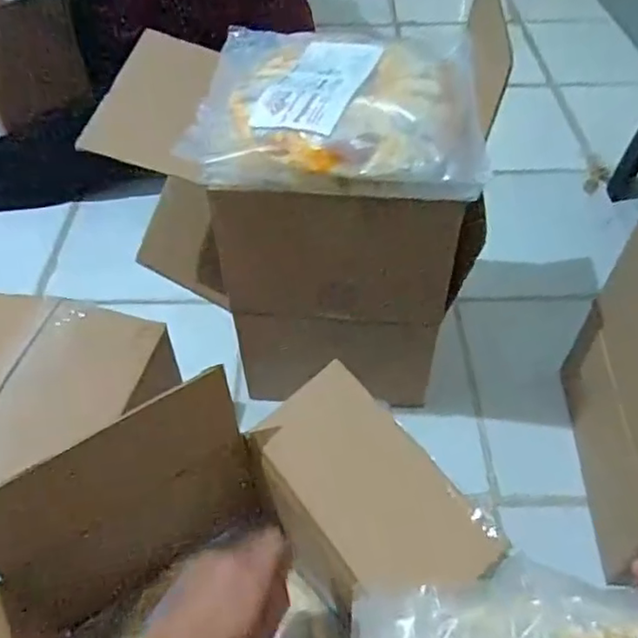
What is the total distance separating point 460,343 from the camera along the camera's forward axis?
0.829 meters

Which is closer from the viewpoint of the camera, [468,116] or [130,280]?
[468,116]

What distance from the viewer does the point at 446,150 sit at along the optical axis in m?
0.460

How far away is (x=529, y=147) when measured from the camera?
4.282ft

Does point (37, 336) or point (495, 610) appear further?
point (37, 336)

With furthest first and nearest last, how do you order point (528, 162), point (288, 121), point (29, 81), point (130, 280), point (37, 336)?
point (528, 162) → point (29, 81) → point (130, 280) → point (37, 336) → point (288, 121)

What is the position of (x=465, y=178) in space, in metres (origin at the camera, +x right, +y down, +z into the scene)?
(0.112, -0.108, 0.455)

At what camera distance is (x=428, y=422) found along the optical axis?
748mm

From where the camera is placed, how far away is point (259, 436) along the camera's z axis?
21.31 inches

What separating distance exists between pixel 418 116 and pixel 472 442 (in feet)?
1.372

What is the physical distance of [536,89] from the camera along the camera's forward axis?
4.202 feet

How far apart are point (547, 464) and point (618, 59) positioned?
1052 mm

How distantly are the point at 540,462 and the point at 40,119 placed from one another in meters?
0.985

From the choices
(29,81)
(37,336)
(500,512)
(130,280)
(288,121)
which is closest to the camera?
(288,121)

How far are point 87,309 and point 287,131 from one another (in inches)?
12.08

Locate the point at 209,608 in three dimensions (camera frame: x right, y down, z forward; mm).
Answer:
(-73, 193, 396)

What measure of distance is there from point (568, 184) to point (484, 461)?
25.66 inches

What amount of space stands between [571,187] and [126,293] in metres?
0.827

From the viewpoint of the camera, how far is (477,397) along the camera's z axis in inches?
30.19

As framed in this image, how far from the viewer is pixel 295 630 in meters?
0.548

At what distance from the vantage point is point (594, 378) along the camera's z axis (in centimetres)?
66.3

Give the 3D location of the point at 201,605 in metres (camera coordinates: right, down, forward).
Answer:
(-0.078, 0.191, 0.395)

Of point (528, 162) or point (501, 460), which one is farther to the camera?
point (528, 162)
